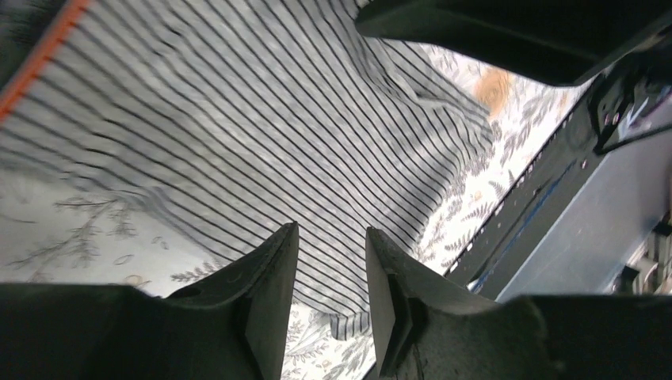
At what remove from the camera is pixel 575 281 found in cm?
54.3

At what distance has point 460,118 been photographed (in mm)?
259

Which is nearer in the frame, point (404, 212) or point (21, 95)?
point (21, 95)

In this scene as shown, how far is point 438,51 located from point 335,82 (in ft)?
0.270

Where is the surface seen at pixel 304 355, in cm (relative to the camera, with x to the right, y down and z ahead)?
(-2.7, 13.1, 27.3)

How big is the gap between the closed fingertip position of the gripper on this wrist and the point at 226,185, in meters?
0.072

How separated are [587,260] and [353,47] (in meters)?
0.550

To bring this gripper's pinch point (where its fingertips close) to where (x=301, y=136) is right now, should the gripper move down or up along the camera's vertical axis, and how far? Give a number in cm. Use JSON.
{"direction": "up", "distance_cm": 5.1}

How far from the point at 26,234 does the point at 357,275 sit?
19.4 centimetres

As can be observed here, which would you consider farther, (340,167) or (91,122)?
(340,167)

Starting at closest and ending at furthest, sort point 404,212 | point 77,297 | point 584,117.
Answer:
point 77,297, point 404,212, point 584,117

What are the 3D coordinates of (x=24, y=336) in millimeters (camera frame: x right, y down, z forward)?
(-29, 13, 31)

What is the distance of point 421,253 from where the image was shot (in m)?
0.301

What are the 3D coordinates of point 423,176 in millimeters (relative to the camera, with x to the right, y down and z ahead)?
(65, -13, 258)

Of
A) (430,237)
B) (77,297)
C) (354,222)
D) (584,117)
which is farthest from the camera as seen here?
(584,117)

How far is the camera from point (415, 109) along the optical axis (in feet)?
0.756

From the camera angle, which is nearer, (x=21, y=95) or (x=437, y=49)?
(x=21, y=95)

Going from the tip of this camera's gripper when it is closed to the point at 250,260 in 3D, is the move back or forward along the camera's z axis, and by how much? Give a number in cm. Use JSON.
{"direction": "back", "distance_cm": 4.8}

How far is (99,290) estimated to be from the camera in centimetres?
3.5

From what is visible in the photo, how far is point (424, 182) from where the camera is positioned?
26.1 centimetres

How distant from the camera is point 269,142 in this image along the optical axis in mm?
186

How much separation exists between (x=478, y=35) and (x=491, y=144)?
19.5cm

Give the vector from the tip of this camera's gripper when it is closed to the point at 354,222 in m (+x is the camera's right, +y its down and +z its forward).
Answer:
(0.014, 0.002, 0.092)

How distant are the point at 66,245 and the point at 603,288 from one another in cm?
81.4

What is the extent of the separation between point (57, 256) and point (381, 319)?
6.03 inches

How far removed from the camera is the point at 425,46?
218 mm

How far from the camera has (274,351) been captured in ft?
0.312
